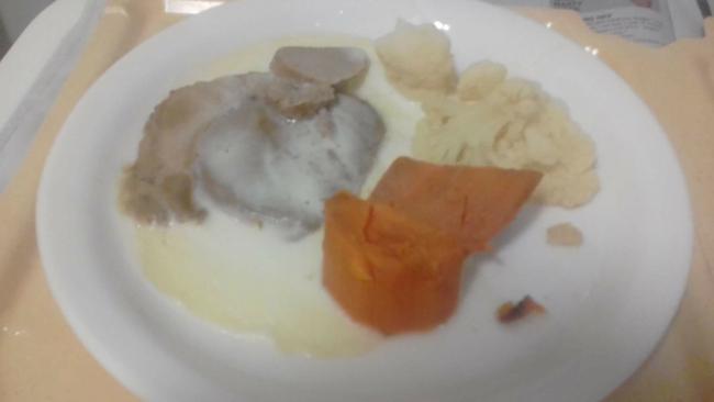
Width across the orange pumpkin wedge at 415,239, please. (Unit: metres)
Roughly 0.052 metres.
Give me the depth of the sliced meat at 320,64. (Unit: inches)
Roughly 20.0 inches.
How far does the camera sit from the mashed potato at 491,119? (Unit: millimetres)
Roughly 483 millimetres.
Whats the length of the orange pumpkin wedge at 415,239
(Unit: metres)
Roughly 0.085 metres.
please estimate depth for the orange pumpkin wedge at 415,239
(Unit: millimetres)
Roughly 422 millimetres.
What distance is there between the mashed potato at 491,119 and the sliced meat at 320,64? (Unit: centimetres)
Roughly 8.0 centimetres.
